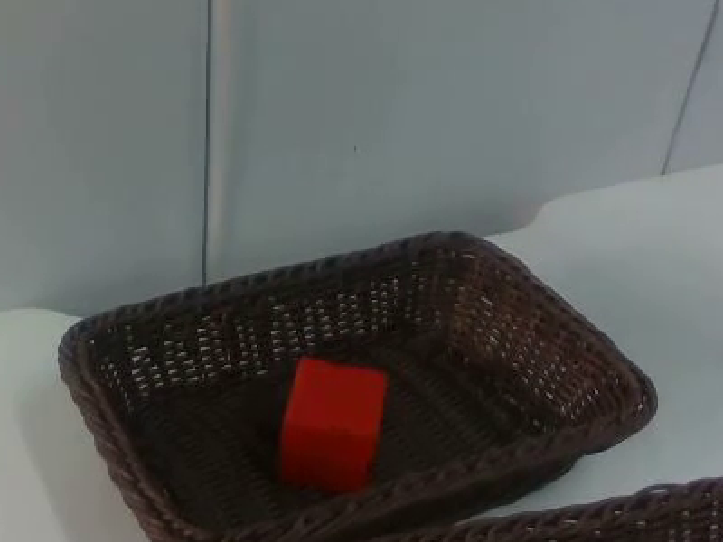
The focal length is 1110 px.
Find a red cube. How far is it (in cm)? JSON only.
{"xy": [331, 421], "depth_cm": 56.5}
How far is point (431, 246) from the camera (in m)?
0.692
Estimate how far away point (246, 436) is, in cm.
62.9
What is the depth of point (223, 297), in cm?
64.4
